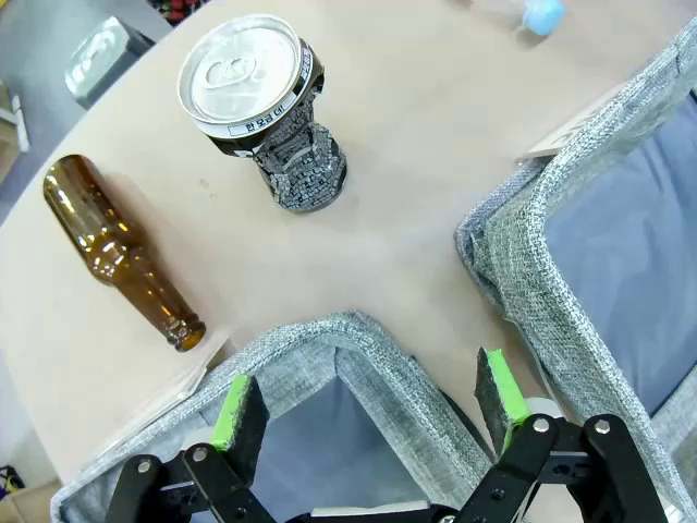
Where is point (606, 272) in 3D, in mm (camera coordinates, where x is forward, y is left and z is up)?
(219, -168, -3)

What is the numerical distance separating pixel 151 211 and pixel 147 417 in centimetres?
16.1

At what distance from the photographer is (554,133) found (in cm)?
24.0

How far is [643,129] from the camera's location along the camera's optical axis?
17.7 cm

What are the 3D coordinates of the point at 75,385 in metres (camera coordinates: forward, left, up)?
(0.284, 0.245, -0.106)

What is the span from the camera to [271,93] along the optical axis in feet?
0.448

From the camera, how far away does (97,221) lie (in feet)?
0.787

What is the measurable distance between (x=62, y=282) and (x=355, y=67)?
12.39 inches

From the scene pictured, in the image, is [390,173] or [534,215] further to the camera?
[390,173]

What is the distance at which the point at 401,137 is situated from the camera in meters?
0.259

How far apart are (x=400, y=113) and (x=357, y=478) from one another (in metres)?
0.251

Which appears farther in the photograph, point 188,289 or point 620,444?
point 188,289

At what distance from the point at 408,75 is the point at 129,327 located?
28.8 centimetres

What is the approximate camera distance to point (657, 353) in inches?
8.12

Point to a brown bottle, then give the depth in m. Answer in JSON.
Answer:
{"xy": [113, 251], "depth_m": 0.238}

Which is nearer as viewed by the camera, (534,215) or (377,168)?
(534,215)

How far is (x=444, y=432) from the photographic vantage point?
16.7 cm

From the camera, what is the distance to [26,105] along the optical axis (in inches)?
52.53
